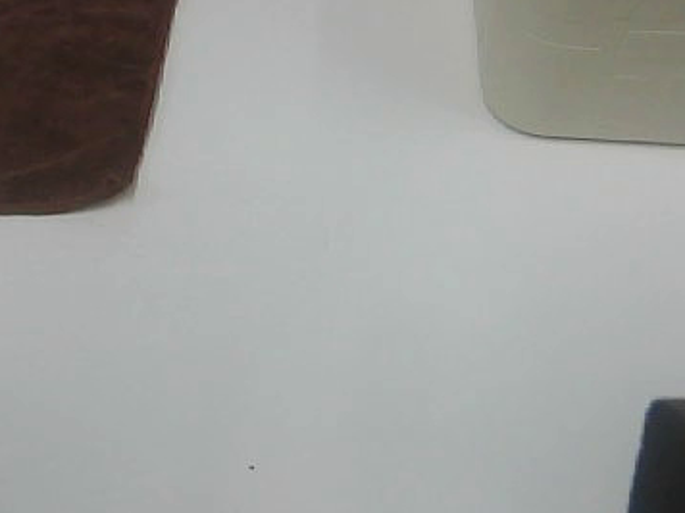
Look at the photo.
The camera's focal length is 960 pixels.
Who's farther from the camera here, the spot at 480,62 or the spot at 331,450?
=> The spot at 480,62.
How far does the camera sit from the spot at 668,208? I need it in cm. Round it. Write numbers in words.
=> Forty-seven centimetres.
How far back from the lens is the spot at 170,450? I need it in cm. Round it. Write numbers in words.
=> Thirty-nine centimetres.
